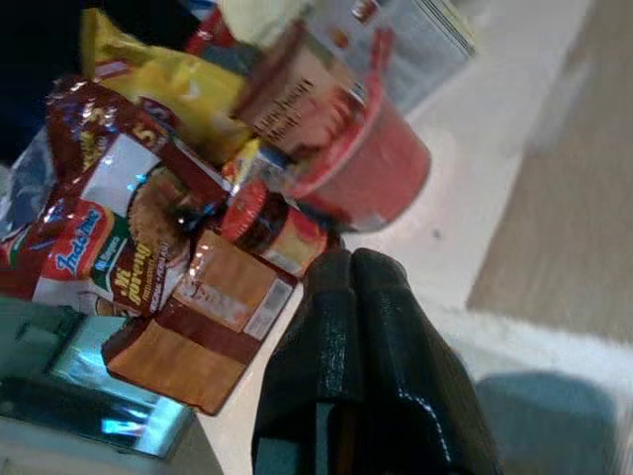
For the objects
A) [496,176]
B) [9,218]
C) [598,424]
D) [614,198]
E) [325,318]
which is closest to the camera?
[325,318]

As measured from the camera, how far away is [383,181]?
0.326 metres

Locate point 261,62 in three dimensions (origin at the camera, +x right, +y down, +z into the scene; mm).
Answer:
(-46, -140, 318)

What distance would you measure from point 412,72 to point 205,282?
290 mm

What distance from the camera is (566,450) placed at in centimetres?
17.2

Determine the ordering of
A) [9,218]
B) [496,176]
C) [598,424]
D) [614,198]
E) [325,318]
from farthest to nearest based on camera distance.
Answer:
[9,218] → [496,176] → [614,198] → [598,424] → [325,318]

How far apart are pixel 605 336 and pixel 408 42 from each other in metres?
0.303

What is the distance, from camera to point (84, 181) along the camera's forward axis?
32.1 cm

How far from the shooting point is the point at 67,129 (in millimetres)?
332

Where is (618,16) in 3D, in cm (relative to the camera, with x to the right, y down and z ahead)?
(21.1, -15.5, 27.5)

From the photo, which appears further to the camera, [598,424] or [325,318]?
[598,424]

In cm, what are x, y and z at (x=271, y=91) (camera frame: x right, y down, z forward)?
(-3.6, -11.0, 30.0)

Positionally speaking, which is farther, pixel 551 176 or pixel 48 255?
pixel 48 255

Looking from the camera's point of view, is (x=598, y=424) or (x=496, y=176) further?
(x=496, y=176)

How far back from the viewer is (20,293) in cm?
32.4

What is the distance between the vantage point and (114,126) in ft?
1.079

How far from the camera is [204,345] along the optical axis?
1.260ft

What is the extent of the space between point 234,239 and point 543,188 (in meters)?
0.244

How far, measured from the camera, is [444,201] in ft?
1.049

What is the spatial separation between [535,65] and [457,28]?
9.3cm

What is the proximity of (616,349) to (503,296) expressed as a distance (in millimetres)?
65

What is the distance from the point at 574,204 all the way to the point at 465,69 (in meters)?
0.220

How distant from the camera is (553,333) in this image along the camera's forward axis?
0.659 ft
